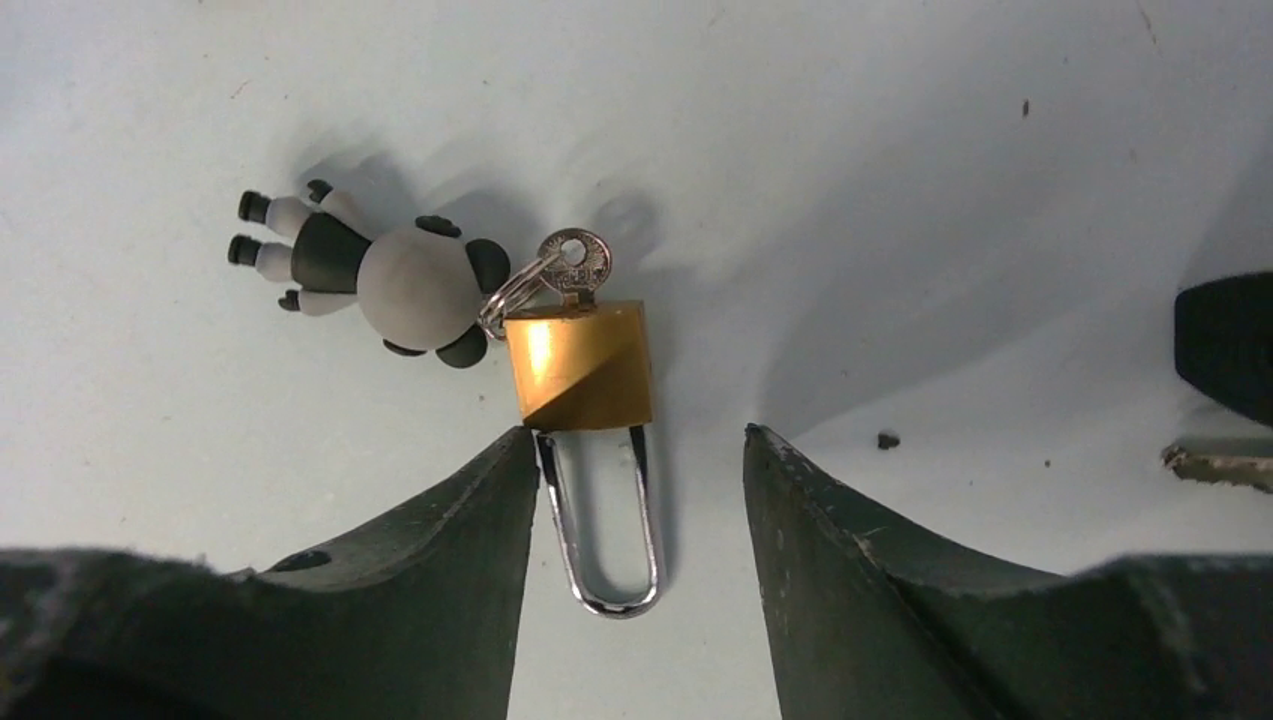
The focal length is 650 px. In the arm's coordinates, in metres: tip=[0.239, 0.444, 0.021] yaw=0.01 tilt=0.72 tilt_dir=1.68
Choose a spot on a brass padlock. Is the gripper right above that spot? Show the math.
Brass padlock: at (577, 341)
Spot straight below the gripper: (640, 434)
Offset right in the image ≈ -0.012 m
Offset up in the image ≈ 0.024 m
Image right, in the arm's axes = (cos(yaw), sin(yaw)) = (cos(0.01), sin(0.01)) = (1.000, 0.010)
Image up, in the arm's axes = (-sin(yaw), cos(yaw)) = (-0.010, 1.000)
Move = offset right × image right + offset up × image up = -0.012 × (1.000, 0.010) + 0.024 × (-0.010, 1.000) = (-0.012, 0.024) m
New position = tip + move = (0.239, 0.444) + (-0.012, 0.024) = (0.227, 0.468) m
Length of the move = √((-0.012)² + 0.024²) = 0.027 m
Lined up (within 0.02 m)? 0.027 ≥ 0.02, so no
